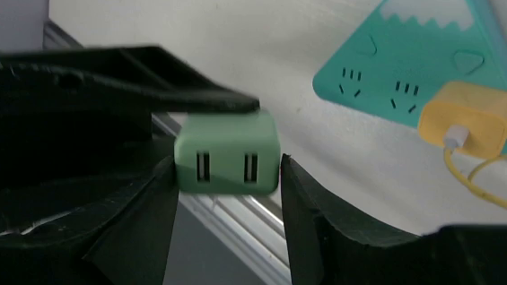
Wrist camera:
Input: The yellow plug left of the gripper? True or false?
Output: False.
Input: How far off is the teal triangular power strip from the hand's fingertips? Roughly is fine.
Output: Around 0.16 m, I'd say.
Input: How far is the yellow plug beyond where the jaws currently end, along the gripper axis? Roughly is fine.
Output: The yellow plug: 0.04 m.
